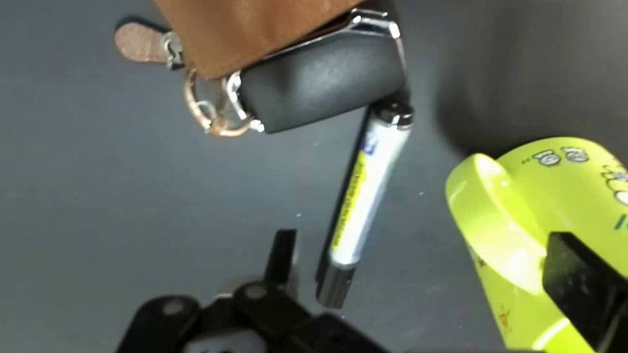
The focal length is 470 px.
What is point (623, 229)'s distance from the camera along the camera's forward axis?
167 millimetres

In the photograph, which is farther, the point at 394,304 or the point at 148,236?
the point at 394,304

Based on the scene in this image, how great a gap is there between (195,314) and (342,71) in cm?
12.0

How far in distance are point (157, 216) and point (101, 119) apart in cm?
5.9

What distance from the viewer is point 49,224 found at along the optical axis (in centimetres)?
25.2

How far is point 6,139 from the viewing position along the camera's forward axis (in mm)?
224

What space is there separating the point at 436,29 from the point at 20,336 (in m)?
0.307

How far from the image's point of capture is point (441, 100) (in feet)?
0.707

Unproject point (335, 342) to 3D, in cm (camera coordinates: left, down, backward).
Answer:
(-0.4, 3.2, -8.9)

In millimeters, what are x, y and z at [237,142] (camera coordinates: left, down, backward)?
(36, -16, -227)

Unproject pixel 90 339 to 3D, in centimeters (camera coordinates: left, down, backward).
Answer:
(14.4, 10.5, -30.6)

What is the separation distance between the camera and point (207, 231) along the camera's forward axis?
0.845 feet

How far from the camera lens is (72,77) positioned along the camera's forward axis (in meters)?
0.208

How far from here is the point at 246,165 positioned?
0.234m

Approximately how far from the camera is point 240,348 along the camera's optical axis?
4.42 inches

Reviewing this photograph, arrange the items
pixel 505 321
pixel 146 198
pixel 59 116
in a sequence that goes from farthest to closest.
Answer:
pixel 146 198
pixel 59 116
pixel 505 321

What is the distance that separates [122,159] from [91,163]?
0.015 metres

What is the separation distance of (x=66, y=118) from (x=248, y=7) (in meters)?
0.109

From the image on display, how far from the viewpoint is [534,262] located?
16.4 centimetres

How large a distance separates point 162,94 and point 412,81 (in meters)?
0.111

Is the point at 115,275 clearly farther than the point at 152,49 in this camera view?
Yes

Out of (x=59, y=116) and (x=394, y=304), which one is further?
(x=394, y=304)

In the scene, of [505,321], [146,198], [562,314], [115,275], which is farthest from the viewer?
[115,275]
